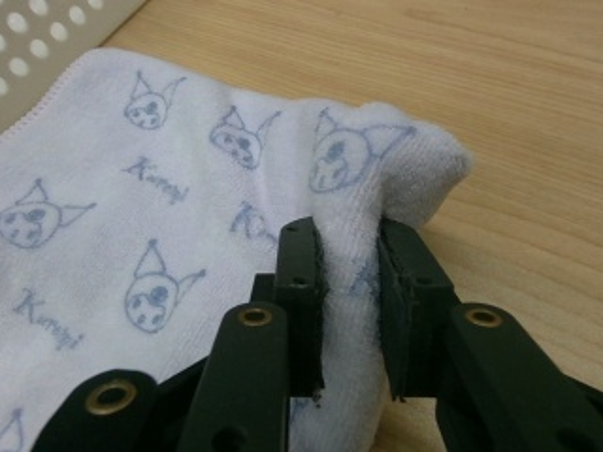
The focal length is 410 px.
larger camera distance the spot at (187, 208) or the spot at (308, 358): spot at (187, 208)
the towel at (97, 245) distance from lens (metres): 0.122
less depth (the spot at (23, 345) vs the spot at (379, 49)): spot at (23, 345)
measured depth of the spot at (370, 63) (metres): 0.191
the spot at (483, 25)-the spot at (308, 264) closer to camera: spot at (308, 264)
